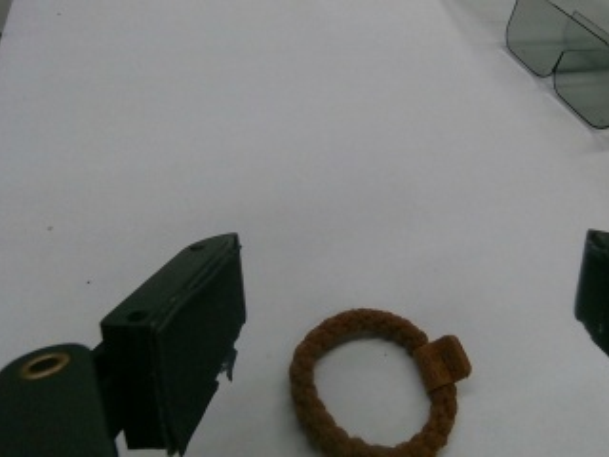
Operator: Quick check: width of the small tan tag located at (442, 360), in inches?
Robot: Looks like 0.6 inches.
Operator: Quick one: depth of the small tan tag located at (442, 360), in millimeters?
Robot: Roughly 134 millimeters from the viewpoint.
